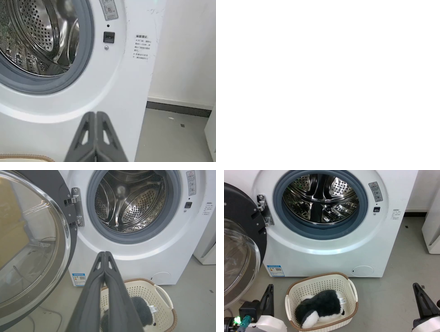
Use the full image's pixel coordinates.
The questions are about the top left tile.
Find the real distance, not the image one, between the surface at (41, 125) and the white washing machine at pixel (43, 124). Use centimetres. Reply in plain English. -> Roughly 0.5 centimetres in a straight line.
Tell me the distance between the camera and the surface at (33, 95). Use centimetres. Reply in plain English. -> Roughly 53.1 centimetres from the viewpoint.
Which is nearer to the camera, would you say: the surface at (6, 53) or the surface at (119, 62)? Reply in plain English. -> The surface at (119, 62) is the nearer one.
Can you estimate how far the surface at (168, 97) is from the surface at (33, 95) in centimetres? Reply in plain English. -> roughly 68.4 centimetres
